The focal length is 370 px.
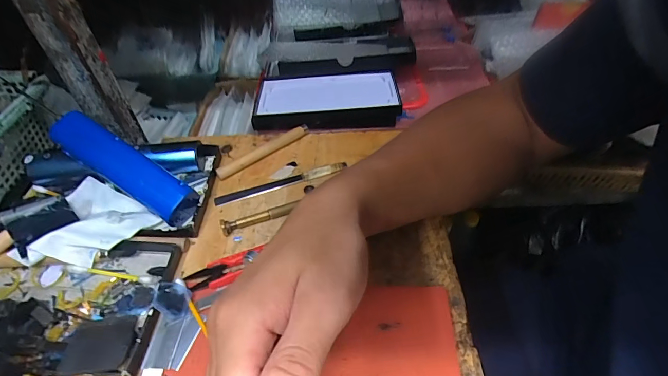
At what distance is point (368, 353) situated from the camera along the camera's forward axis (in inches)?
9.70

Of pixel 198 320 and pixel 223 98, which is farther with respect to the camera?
pixel 223 98

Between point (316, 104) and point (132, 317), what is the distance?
1.045 feet

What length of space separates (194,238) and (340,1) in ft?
1.42

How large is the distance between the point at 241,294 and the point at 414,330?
0.13 meters

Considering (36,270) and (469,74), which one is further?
(469,74)

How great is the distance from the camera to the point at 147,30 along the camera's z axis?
69.5 centimetres

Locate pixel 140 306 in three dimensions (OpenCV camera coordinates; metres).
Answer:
(-0.140, 0.086, 0.272)

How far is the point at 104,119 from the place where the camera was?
1.143 feet

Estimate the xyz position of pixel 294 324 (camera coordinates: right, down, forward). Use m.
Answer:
(-0.018, 0.061, 0.168)

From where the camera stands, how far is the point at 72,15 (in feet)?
0.97

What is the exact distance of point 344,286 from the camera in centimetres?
17.6

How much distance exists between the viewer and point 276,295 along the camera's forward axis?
0.575 ft

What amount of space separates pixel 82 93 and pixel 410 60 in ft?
1.12

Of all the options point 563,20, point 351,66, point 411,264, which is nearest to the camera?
point 411,264

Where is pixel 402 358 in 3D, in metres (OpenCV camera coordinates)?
(0.044, 0.111, 0.244)

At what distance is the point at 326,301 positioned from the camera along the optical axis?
0.17 meters

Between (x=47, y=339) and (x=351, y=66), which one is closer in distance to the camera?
(x=47, y=339)

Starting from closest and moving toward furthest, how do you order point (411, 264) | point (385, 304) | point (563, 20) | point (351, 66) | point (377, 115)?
point (385, 304) < point (411, 264) < point (377, 115) < point (351, 66) < point (563, 20)

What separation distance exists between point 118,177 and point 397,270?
0.779 ft

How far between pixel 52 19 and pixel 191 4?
478 mm

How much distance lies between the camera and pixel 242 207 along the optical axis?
0.34 metres

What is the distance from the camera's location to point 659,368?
243mm
